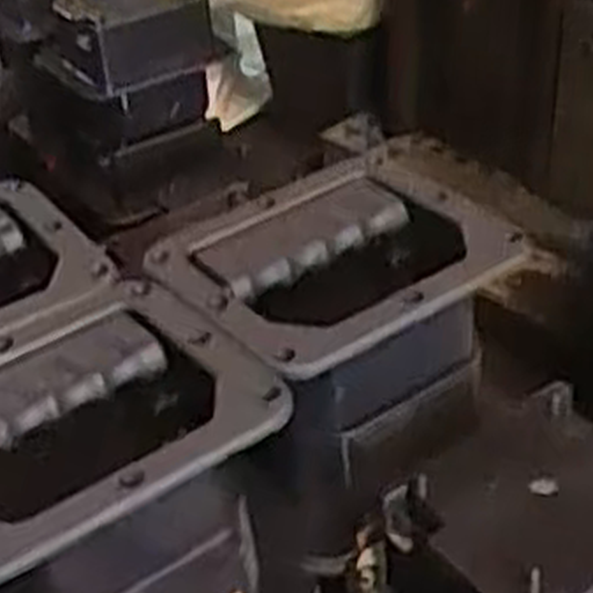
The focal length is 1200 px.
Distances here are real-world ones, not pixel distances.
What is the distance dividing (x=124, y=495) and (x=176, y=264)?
0.512ft

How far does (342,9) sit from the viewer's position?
1710 millimetres

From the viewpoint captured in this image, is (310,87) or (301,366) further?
(310,87)

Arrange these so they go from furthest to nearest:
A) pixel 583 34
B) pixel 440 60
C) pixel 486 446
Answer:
1. pixel 440 60
2. pixel 583 34
3. pixel 486 446

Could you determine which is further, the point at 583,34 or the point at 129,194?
the point at 583,34

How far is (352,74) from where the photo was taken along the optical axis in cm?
176.1

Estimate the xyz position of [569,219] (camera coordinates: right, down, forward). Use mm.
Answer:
(321, -91, 1392)

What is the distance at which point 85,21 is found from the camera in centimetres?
107.1

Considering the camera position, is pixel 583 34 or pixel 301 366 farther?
pixel 583 34

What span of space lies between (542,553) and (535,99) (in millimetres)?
1024

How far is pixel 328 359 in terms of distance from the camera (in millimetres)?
509

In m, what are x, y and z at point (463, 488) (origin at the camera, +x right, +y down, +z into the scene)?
(0.076, 0.087, 0.547)

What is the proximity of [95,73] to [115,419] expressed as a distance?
0.611m

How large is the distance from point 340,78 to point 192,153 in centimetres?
73.4

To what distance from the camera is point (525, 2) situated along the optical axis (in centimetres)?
145.6

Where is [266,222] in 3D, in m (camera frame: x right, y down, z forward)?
(-0.015, -0.038, 0.611)

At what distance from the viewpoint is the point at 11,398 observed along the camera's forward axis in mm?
523

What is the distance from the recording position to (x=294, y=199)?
632mm

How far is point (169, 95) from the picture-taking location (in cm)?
114.9

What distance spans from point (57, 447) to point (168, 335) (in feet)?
0.238

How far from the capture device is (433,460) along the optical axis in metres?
0.565

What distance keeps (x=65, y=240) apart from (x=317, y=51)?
47.68 inches

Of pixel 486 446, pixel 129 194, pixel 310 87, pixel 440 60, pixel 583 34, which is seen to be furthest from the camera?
pixel 310 87
